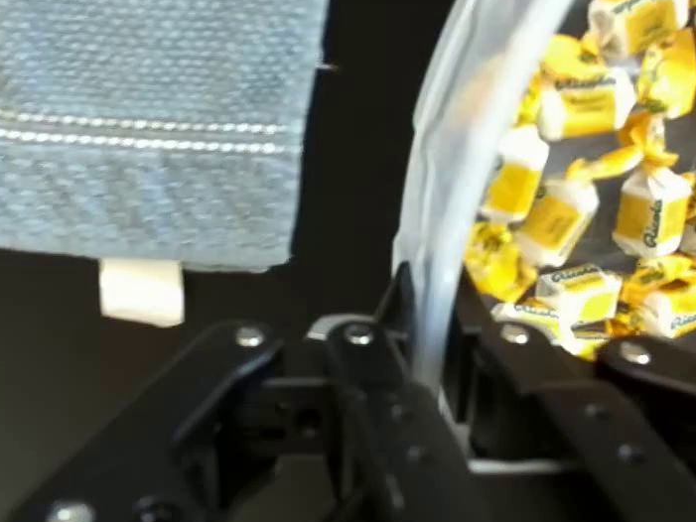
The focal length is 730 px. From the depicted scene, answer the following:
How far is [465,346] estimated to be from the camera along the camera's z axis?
138 millimetres

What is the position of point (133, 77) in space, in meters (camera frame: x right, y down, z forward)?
(-0.079, -0.068, 0.263)

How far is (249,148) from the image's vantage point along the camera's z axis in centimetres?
28.3

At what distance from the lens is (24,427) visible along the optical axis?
1.270 ft

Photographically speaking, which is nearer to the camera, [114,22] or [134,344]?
[114,22]

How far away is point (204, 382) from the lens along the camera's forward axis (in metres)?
0.112

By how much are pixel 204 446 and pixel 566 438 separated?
0.156 ft

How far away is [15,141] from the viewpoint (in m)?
0.278

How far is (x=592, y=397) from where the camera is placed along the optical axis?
10.6 cm

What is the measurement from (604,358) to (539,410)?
0.027m

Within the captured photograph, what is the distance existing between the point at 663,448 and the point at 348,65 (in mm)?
200

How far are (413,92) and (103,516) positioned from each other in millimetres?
217

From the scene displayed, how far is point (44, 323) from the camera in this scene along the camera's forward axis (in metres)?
0.341

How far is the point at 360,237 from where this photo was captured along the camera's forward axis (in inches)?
12.36

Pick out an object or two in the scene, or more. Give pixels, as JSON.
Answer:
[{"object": "clear bowl", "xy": [463, 174]}]

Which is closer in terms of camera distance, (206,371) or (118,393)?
(206,371)

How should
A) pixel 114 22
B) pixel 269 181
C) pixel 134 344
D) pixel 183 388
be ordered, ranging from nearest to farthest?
pixel 183 388 → pixel 114 22 → pixel 269 181 → pixel 134 344

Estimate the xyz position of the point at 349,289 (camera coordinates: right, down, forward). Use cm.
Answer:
(0.1, 1.3, 33.1)
